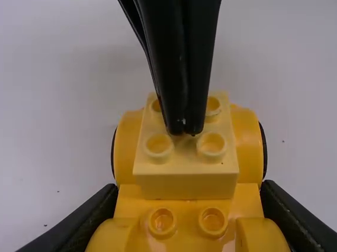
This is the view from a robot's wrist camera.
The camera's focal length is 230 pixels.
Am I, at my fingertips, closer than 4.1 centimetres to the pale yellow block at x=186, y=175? Yes.
